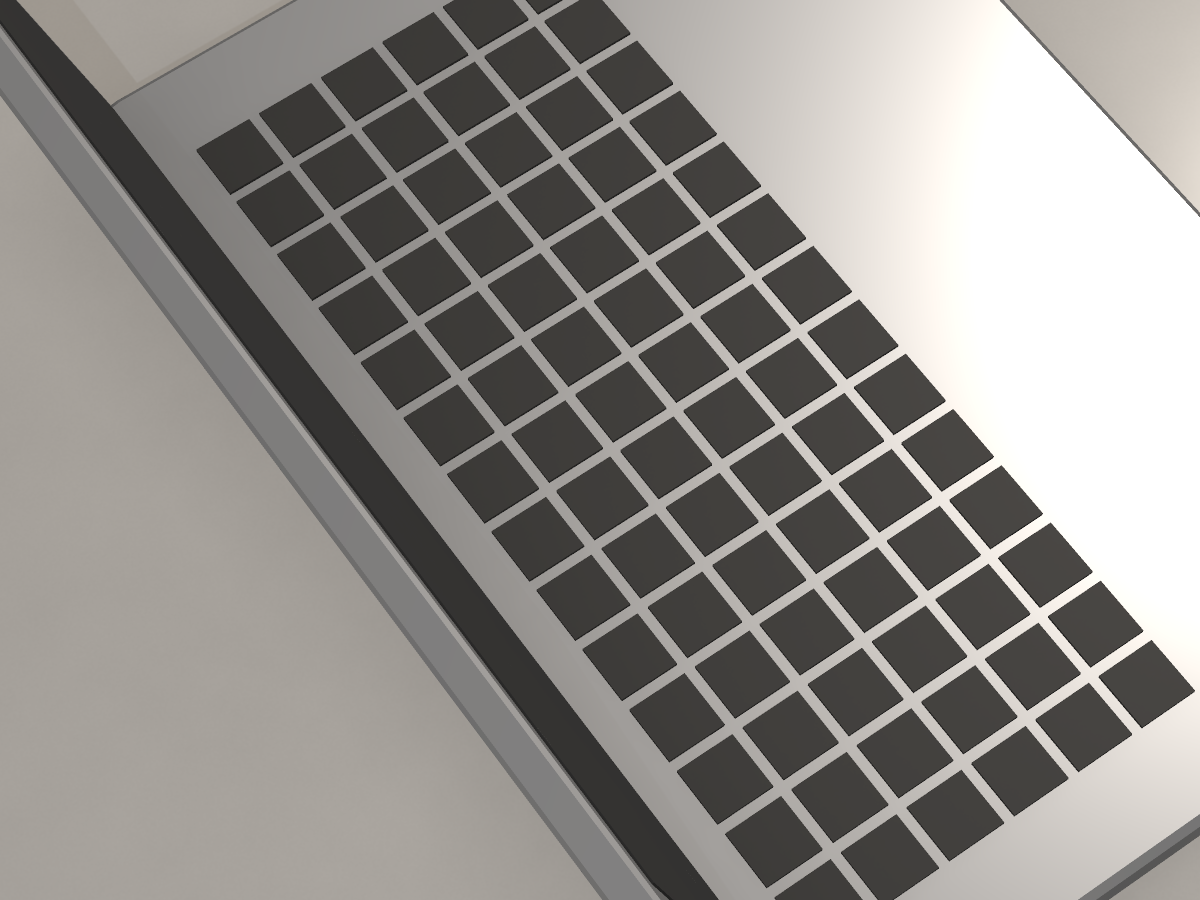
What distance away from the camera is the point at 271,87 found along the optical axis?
2.926 feet

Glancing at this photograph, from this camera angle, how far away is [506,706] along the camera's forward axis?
0.61 metres

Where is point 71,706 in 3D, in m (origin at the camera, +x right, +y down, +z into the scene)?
(-0.126, 0.061, 0.825)

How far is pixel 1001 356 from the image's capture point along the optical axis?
0.85 metres

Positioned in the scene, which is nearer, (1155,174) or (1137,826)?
(1137,826)

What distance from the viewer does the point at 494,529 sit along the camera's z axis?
83.2 cm

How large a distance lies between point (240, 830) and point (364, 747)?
0.04 m

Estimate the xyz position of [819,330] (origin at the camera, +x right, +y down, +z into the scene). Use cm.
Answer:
(5.4, -3.0, 85.7)

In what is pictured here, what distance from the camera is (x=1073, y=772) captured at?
0.80 m

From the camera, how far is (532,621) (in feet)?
2.70

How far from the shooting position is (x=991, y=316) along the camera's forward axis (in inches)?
33.84

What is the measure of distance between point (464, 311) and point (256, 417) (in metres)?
0.23

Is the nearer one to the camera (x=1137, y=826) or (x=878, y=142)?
(x=1137, y=826)

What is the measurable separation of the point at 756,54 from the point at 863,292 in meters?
0.08

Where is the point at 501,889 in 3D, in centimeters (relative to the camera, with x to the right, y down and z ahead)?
(-2.3, 10.2, 80.3)

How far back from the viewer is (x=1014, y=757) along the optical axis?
804mm

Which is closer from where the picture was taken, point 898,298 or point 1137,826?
point 1137,826

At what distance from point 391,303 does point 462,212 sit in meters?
0.03

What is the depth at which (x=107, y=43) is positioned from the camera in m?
0.91

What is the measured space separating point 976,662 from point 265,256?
0.675 feet

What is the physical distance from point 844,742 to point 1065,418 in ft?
0.34
